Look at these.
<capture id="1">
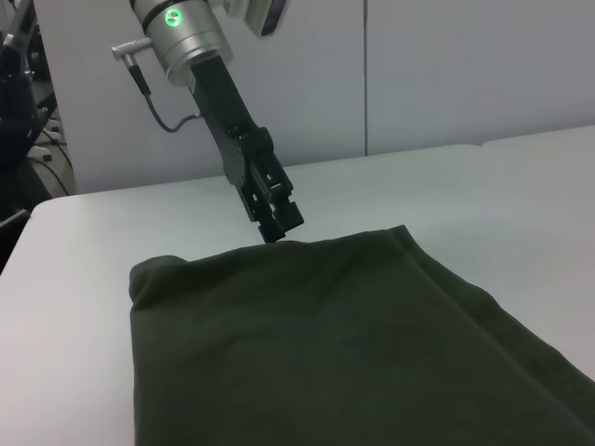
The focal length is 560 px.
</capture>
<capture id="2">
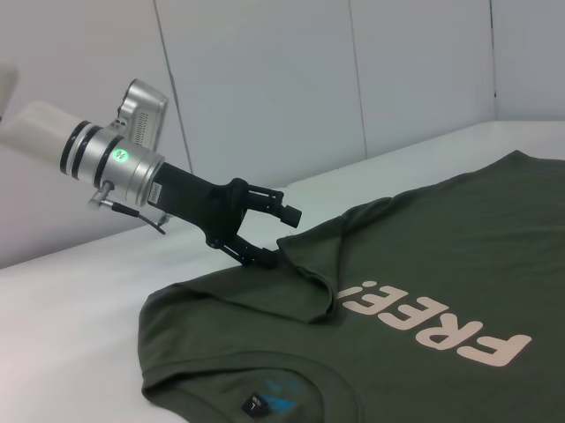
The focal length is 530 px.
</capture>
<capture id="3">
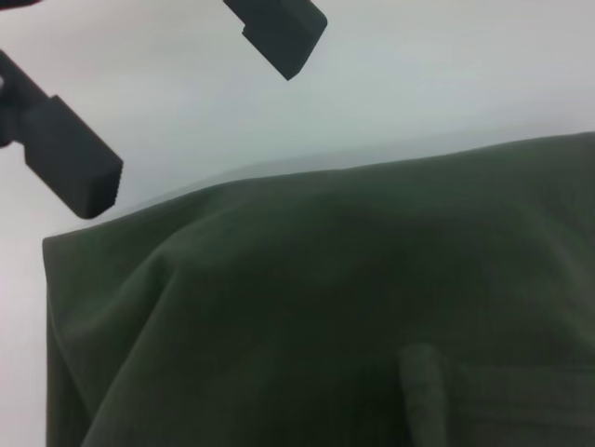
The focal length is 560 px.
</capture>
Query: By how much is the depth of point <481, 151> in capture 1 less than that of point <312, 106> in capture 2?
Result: 26.0 centimeters
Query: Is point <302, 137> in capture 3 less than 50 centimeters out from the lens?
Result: yes
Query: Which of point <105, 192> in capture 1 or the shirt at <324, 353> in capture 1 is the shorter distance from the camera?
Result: the shirt at <324, 353> in capture 1
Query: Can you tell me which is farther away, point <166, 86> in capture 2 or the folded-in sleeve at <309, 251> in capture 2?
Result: point <166, 86> in capture 2
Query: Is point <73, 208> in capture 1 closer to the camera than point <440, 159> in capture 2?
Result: yes
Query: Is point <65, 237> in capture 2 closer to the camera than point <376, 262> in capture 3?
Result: no
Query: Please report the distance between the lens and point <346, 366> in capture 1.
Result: roughly 36.1 centimeters
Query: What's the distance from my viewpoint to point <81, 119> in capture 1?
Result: roughly 71.5 centimeters
